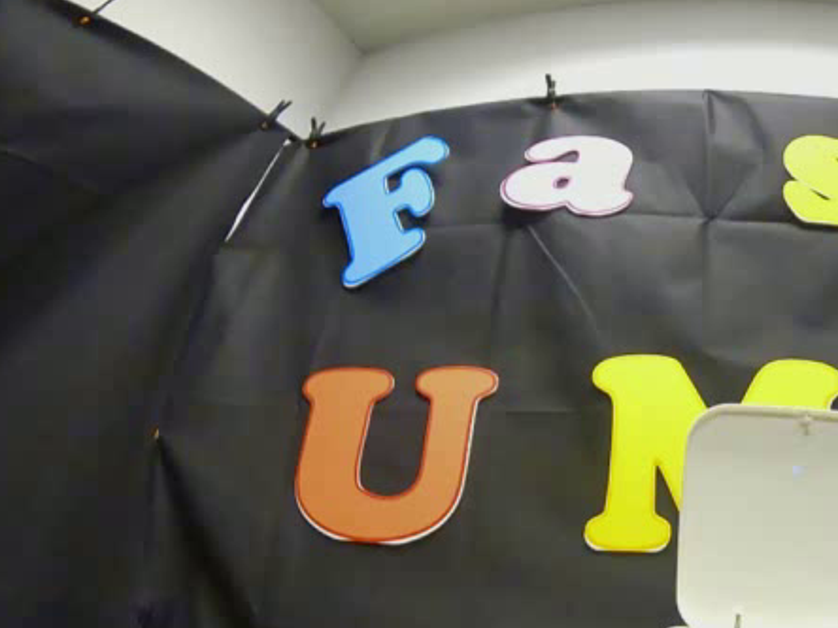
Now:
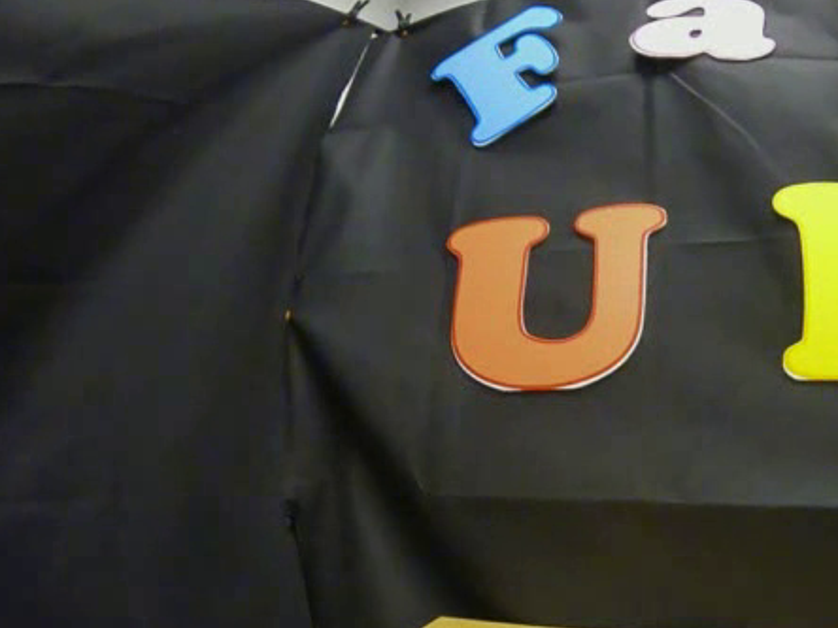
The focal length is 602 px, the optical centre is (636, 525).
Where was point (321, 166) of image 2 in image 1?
[210, 284]
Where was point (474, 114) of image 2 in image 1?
[350, 251]
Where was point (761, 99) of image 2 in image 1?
[603, 260]
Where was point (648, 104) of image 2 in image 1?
[502, 259]
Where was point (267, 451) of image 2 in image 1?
[127, 560]
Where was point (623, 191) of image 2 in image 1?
[465, 351]
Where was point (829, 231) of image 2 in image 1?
[639, 406]
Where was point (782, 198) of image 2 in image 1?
[602, 371]
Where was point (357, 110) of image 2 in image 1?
[253, 226]
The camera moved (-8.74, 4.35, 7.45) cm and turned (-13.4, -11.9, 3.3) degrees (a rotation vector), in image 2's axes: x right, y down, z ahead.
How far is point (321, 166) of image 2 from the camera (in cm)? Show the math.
Same point in image 1: (210, 284)
Lens distortion: too large to triangulate
Depth by eye ~ 70.0 cm
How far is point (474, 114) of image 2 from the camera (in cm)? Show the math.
Same point in image 1: (350, 251)
Lens distortion: too large to triangulate
Depth by eye ~ 68.1 cm
